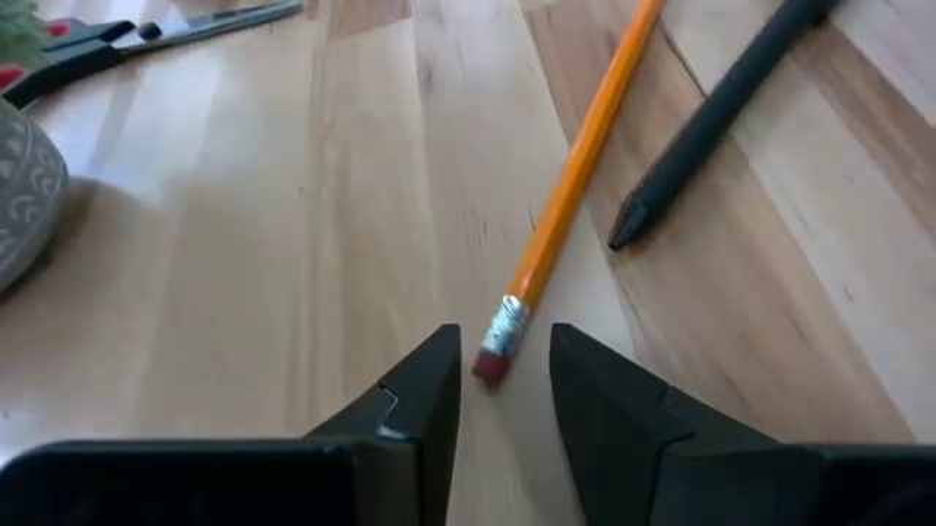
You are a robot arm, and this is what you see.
<question>Taking error as where the robot ended minus where it should be, in image x increasing rightward: if it should be at the orange pencil at (x=524, y=291) but ended at the plant at (x=24, y=35), is the error negative or positive?
a: positive
b: negative</question>
<answer>b</answer>
<question>With x counting up from the image's left edge, would assigning the orange pencil at (x=524, y=291)'s x to the black pen at (x=696, y=145) by mistake give an x that is too large or too small?
a: too small
b: too large</question>
<answer>a</answer>
<question>Suppose the wrist-camera picture is spun 180 degrees. Of the plant at (x=24, y=35) or the orange pencil at (x=524, y=291), which ends up closer to the image's top?
a: the orange pencil
b: the plant</question>
<answer>a</answer>
<question>Which way should I slide the crop box to centre the plant at (x=24, y=35), right or left?
a: right
b: left</question>
<answer>b</answer>
